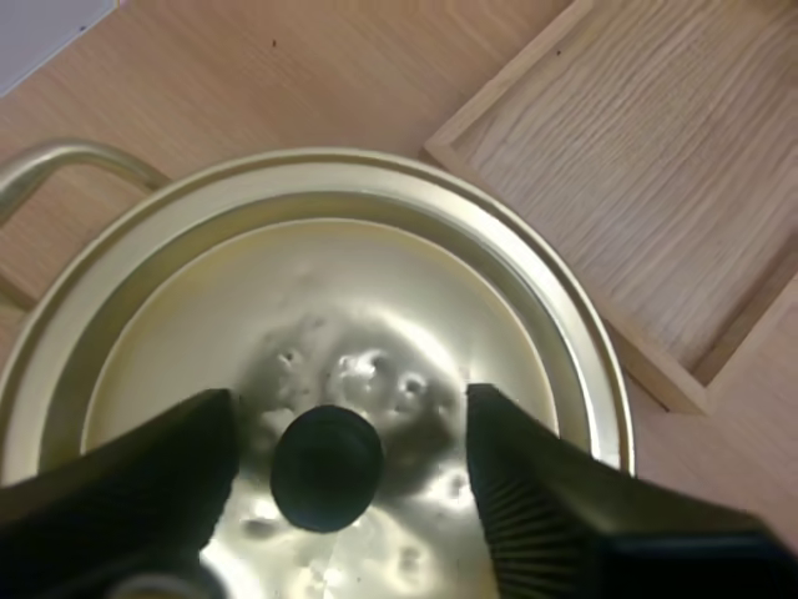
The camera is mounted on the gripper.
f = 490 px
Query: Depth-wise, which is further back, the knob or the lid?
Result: the lid
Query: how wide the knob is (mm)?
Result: 25 millimeters
